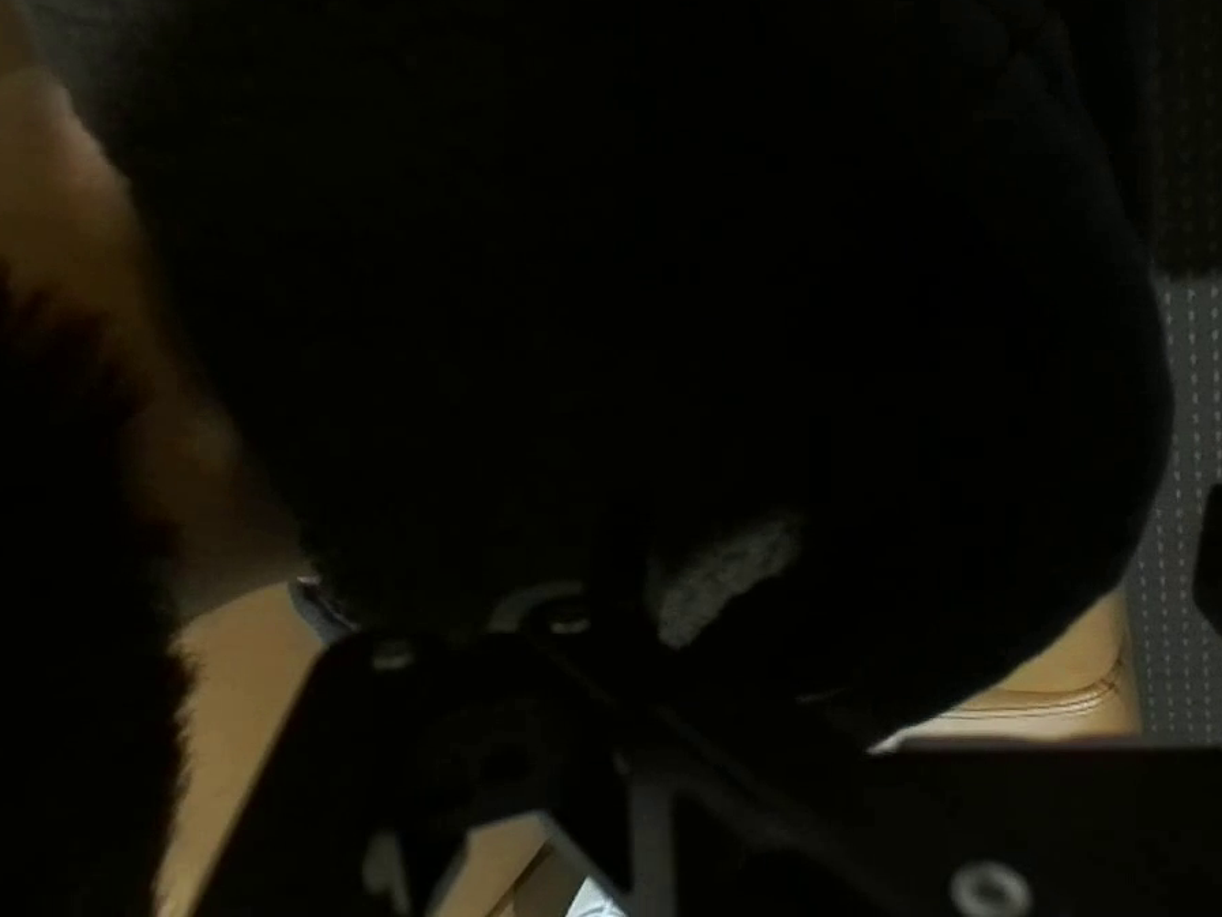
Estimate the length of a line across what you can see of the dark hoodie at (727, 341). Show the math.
Actual span ≈ 15.8 cm
Edge pixels: (190, 341), (1162, 341)
Span in pixels = 1162 − 190 = 972 px
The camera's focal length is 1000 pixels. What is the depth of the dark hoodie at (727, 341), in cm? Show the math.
Depth = focal length × actual span ÷ span in pixels = 1000 × 15.8 ÷ 972 = 16.3 cm
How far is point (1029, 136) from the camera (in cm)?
15.3
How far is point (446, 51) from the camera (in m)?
0.151
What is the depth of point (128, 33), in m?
0.148
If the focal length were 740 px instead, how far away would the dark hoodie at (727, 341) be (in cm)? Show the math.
Depth = focal length × actual span ÷ span in pixels = 740 × 15.8 ÷ 972 = 12.0 cm
